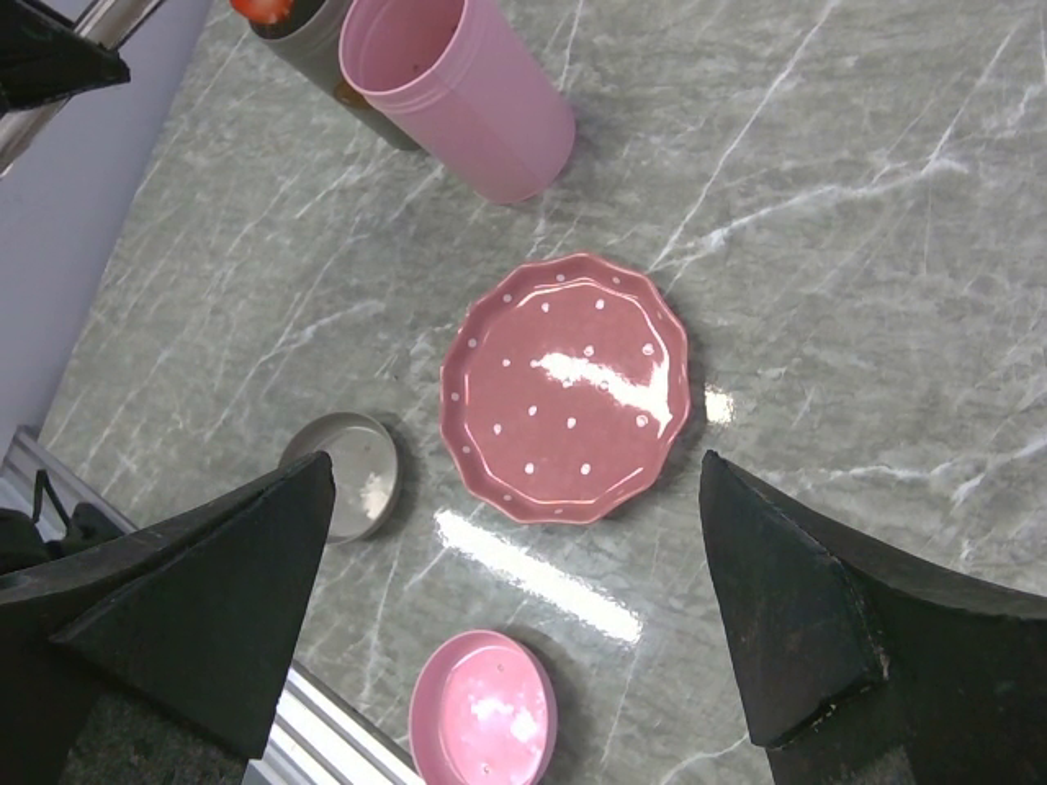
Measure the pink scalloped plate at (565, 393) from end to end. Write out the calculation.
True size ≈ 19.1 cm
Edges: (565, 257), (565, 522)
Size in pixels = 522 - 257 = 265 px
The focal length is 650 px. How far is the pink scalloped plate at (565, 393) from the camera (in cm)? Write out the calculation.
Depth = focal length * true size / size in pixels = 650 * 19.1 / 265 = 46.8 cm
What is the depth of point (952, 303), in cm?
37.3
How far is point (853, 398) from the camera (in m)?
0.388
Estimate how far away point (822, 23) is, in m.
0.441
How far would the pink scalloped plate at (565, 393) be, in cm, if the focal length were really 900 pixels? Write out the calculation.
Depth = focal length * true size / size in pixels = 900 * 19.1 / 265 = 64.9 cm
